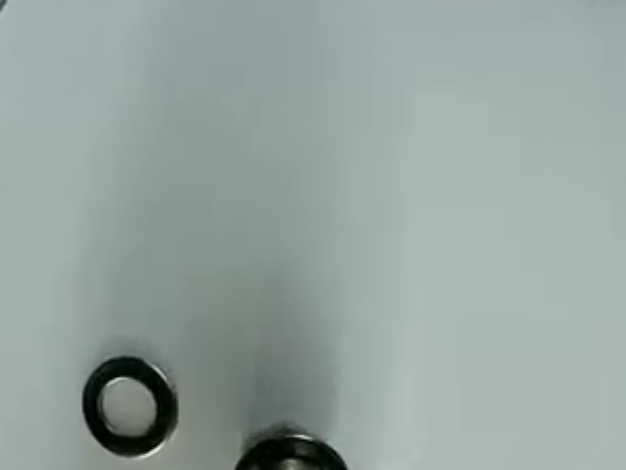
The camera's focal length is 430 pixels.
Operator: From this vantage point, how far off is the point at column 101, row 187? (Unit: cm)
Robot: That's 15.4 cm.
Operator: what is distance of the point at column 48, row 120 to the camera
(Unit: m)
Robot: It's about 0.159 m away.
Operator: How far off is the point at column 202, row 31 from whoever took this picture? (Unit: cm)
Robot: Its depth is about 17.8 cm.
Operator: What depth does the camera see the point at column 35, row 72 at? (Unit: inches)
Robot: That's 6.5 in.
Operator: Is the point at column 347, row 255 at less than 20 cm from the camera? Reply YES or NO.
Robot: YES.
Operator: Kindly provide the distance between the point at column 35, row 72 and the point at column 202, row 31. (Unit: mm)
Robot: I'd say 81 mm.
